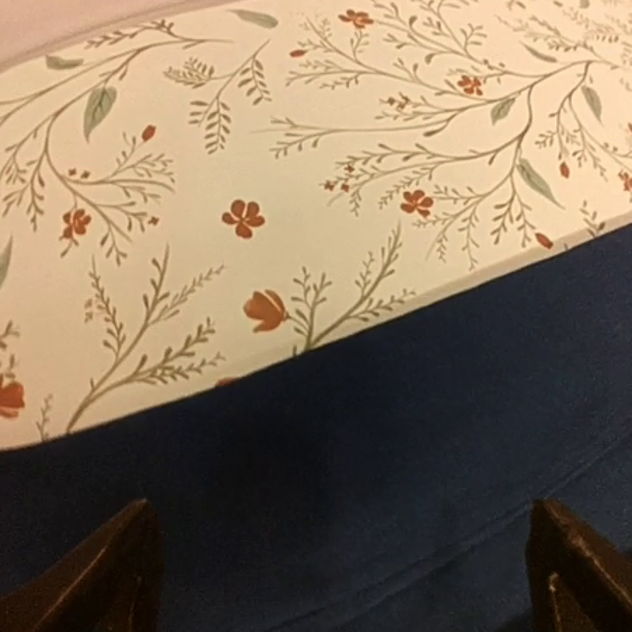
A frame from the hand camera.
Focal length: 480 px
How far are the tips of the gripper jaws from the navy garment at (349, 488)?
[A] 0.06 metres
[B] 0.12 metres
A
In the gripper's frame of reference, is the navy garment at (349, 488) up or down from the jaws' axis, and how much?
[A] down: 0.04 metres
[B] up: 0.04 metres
A
